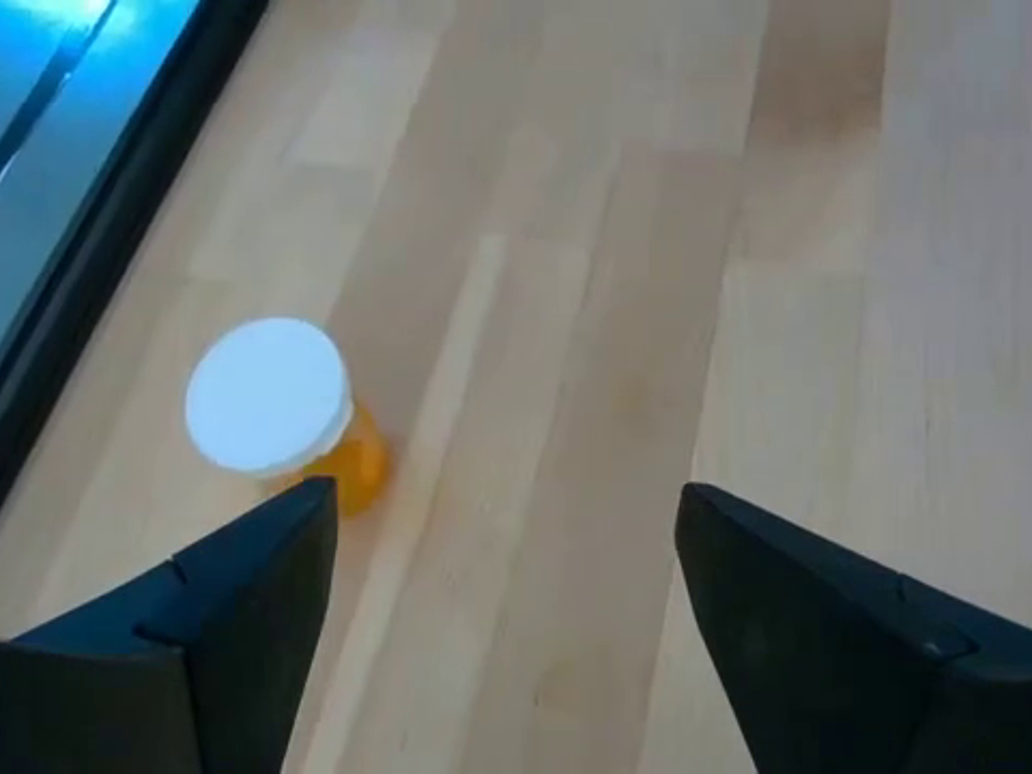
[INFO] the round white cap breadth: 46 millimetres
